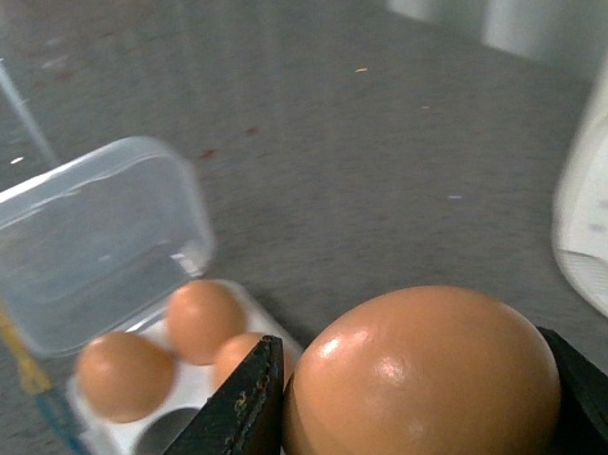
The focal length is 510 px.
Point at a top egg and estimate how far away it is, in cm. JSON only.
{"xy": [206, 315], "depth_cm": 26.2}
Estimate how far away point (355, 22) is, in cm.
65.7
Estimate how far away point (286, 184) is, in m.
0.427
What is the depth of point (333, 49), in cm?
60.2
